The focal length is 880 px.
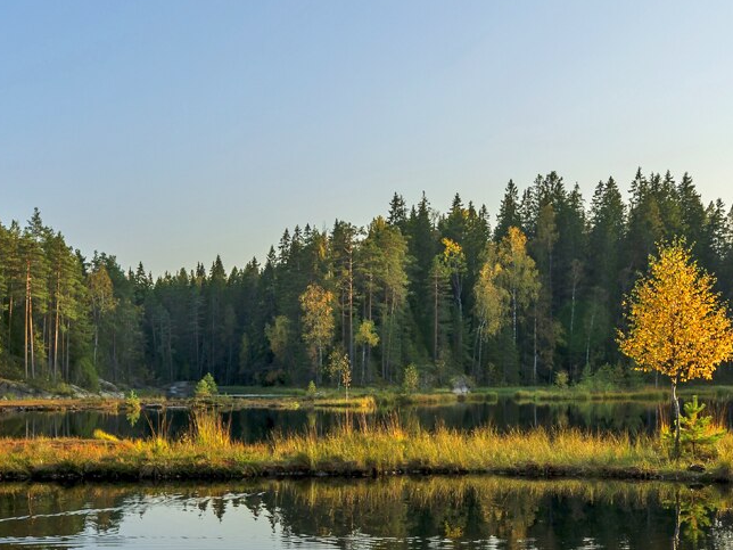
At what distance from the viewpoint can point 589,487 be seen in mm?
24673

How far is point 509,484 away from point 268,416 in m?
36.4

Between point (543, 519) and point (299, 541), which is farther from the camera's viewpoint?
point (543, 519)

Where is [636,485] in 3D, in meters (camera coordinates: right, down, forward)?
(6.95, 5.72, 25.24)

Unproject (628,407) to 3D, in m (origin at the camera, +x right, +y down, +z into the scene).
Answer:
(19.12, 10.35, 72.20)

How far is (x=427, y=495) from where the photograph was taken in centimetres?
2270

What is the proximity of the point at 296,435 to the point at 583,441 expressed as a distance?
1185 centimetres

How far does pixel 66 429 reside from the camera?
44882mm

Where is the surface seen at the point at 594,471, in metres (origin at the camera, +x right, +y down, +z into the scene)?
(6.25, 5.70, 26.69)

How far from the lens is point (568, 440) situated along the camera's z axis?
31.2 metres

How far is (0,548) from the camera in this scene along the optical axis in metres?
14.7

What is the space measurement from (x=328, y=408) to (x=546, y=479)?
4342 cm

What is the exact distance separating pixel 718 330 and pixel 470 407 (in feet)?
146

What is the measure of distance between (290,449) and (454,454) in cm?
492

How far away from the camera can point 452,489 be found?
78.9ft

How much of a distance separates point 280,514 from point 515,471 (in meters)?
9.58

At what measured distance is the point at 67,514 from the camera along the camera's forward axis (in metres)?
18.6

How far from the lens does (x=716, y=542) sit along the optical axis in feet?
56.2

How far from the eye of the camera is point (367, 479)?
25.8 metres
